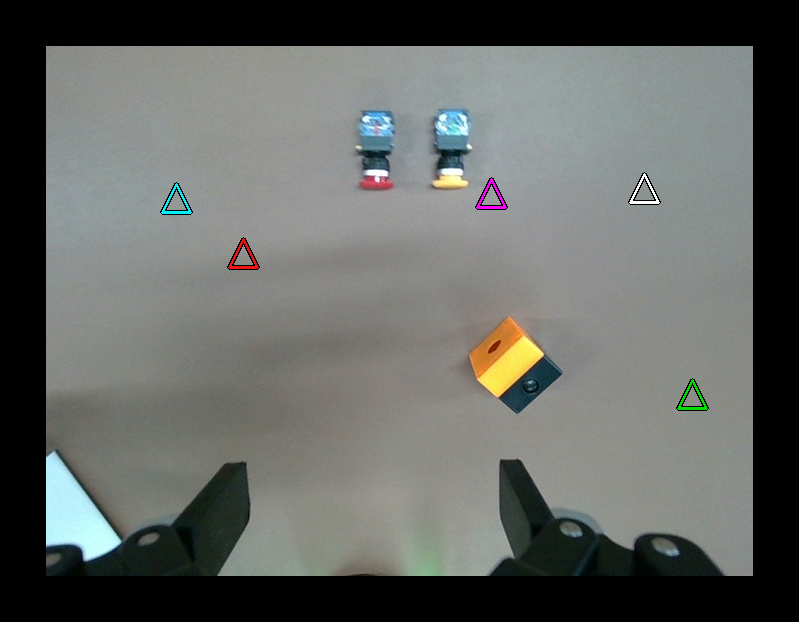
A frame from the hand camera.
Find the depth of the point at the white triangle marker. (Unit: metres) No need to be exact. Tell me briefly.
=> 0.48 m or so.
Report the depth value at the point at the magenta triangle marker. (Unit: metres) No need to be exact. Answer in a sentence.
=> It's roughly 0.49 m from the lens.
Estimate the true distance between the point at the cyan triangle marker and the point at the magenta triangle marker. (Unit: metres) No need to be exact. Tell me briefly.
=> Just about 0.37 m.
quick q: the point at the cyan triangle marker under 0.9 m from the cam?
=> Yes.
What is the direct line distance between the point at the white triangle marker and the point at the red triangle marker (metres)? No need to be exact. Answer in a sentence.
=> I get 0.47 m.
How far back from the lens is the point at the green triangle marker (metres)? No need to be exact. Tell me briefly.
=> 0.55 m, roughly.
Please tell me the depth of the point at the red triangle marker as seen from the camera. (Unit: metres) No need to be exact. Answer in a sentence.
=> The point at the red triangle marker sits about 0.51 m away.
